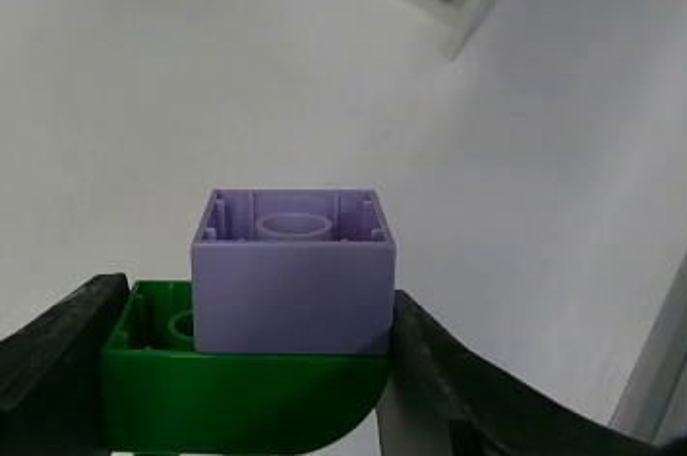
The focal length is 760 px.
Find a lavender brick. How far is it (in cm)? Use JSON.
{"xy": [293, 265], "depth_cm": 11.7}
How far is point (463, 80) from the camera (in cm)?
34.6
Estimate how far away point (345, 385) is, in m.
0.124
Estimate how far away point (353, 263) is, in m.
0.117
